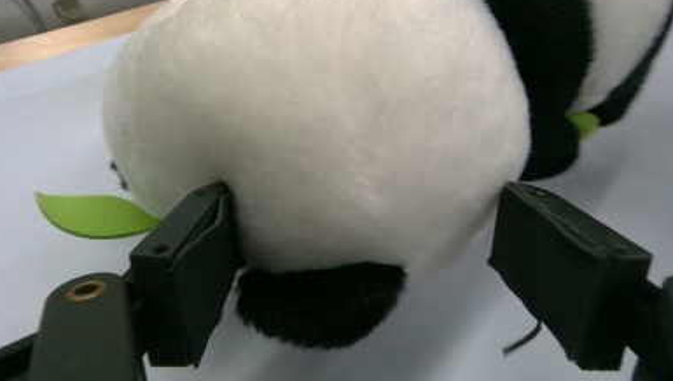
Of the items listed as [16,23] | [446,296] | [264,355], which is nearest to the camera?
[264,355]

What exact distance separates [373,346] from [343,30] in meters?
0.11

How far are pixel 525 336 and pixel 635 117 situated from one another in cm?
19.7

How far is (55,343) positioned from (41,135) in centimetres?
19.2

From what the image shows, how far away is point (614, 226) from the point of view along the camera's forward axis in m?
0.19

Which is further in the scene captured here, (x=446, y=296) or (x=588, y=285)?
(x=446, y=296)

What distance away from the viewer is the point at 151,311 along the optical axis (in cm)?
6.7

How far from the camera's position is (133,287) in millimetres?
68

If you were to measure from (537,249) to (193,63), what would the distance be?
0.316ft

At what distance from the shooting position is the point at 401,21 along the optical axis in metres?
0.10

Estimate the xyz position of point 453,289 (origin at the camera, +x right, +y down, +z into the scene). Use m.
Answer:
(0.049, 0.041, 0.160)

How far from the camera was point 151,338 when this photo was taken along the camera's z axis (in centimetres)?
6.8

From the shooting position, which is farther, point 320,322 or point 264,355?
point 264,355

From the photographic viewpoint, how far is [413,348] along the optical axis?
142 mm

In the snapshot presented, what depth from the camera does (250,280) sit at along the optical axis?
0.358 feet

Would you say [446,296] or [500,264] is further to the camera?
[446,296]

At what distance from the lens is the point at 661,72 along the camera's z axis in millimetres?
298

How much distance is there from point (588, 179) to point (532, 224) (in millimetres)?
163

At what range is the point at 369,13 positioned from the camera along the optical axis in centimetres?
9.6

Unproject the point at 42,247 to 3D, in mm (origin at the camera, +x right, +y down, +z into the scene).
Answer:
(-122, 24, 156)

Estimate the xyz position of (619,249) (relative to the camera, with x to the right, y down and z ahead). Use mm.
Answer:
(49, 10, 66)

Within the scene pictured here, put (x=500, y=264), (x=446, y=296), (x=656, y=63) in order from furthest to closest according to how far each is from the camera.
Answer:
(x=656, y=63), (x=446, y=296), (x=500, y=264)

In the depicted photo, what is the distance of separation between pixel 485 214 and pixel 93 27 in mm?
352
